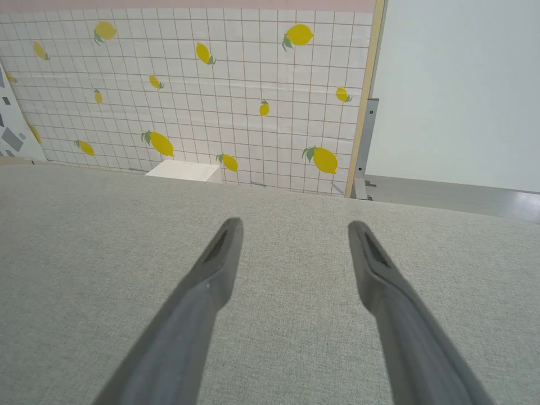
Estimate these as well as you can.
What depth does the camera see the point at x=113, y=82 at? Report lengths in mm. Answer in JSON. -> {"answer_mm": 928}
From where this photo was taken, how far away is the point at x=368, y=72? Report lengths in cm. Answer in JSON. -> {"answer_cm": 73.4}
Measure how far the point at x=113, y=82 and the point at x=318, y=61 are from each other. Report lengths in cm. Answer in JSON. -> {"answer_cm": 66.8}
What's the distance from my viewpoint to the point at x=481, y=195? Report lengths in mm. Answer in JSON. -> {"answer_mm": 1029}
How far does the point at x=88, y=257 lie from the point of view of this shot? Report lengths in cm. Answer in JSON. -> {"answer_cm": 31.1}
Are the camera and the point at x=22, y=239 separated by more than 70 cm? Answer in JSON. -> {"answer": false}
